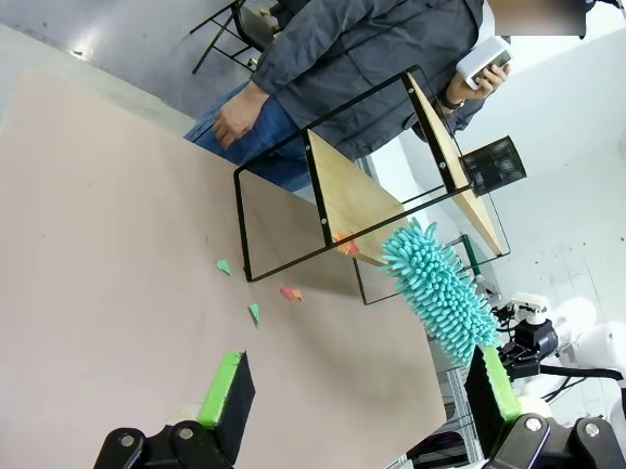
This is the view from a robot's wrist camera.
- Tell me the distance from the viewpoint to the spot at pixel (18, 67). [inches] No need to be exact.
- The z-distance from the camera to the spot at pixel (18, 67) is 51 inches.
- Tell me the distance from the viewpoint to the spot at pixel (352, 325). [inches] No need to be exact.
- The z-distance from the camera to the spot at pixel (352, 325) is 33 inches.
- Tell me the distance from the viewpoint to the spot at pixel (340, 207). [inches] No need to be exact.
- The z-distance from the camera to the spot at pixel (340, 207) is 23 inches.
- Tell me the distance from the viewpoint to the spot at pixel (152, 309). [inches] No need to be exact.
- The z-distance from the camera to the spot at pixel (152, 309) is 17 inches.
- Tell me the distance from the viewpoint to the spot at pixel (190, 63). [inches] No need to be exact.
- The z-distance from the camera to the spot at pixel (190, 63) is 99 inches.
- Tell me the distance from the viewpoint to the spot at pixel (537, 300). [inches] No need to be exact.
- The z-distance from the camera to the spot at pixel (537, 300) is 27 inches.
